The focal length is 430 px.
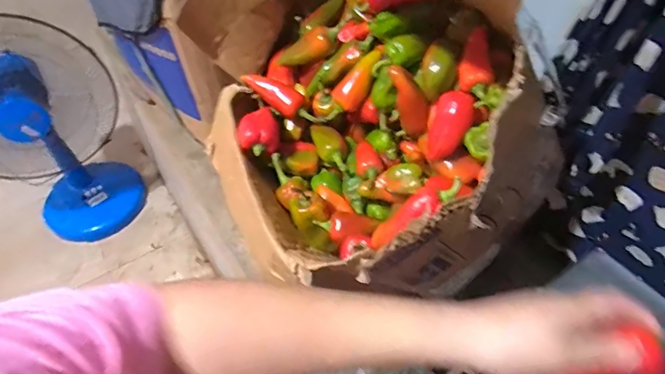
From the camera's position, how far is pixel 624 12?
41.6 cm

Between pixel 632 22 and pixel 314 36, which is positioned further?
pixel 314 36

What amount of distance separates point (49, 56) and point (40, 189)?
23.36 inches

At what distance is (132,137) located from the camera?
1750 mm

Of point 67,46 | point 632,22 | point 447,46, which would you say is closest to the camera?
point 632,22

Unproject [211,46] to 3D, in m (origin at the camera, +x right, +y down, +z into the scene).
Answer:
(-0.147, -0.169, 0.526)

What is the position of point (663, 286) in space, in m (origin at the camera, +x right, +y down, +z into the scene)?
(0.428, 0.129, 0.563)

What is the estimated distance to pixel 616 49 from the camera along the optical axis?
1.453ft

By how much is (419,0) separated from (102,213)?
122.3 centimetres

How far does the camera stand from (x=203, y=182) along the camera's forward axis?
2.644 feet

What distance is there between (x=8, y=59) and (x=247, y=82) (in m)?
0.852

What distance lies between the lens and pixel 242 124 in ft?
1.708

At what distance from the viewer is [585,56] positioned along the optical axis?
0.474 metres

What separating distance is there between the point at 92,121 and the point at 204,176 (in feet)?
1.845

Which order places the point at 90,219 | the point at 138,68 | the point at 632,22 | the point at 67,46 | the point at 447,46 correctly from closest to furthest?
the point at 632,22 → the point at 447,46 → the point at 138,68 → the point at 67,46 → the point at 90,219

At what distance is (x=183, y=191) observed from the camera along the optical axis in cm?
146.8

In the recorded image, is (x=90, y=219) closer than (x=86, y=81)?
No

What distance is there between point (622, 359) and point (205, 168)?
686 millimetres

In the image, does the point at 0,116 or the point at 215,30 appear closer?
the point at 215,30

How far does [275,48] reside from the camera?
0.609 meters

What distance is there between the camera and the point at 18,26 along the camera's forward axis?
100.1cm

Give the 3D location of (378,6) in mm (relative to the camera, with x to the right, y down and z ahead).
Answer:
(57, -224, 540)

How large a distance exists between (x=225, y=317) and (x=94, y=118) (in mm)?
1064
